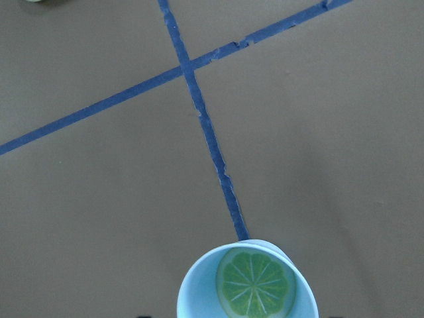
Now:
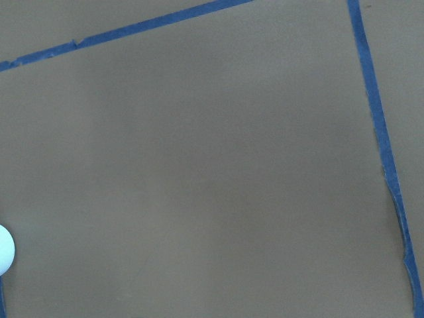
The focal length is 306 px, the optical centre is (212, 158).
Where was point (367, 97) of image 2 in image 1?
out of view
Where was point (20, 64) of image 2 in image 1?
[252, 43]
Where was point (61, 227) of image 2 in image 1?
[354, 233]
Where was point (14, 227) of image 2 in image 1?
[281, 243]
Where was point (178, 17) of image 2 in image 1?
out of view
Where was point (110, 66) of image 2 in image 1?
[380, 20]
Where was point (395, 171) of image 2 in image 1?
out of view
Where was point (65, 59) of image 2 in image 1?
[315, 25]
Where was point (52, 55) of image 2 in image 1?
[294, 23]
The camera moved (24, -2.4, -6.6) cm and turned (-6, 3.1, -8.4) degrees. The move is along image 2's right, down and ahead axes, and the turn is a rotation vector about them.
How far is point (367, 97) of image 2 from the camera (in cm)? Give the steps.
In image 1: out of view, so can't triangulate
Depth ≈ 26.6 cm
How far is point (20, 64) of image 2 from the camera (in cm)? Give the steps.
In image 1: (252, 43)
Lens distortion: small
With the camera's turn undone = (252, 43) rotated by (6, -3.1, 8.4) degrees = (256, 12)
Parallax in x = 256 - 20 = 236 px
Pixels from centre = 256 - 212 = 44 px
Depth = (focal length × move right - pixels from centre × move ahead) / parallax = (306 × 24 - 44 × (-6.6)) / 236 = (7344 - (-290.4)) / 236 = 7634.4 / 236 = 32.3 cm
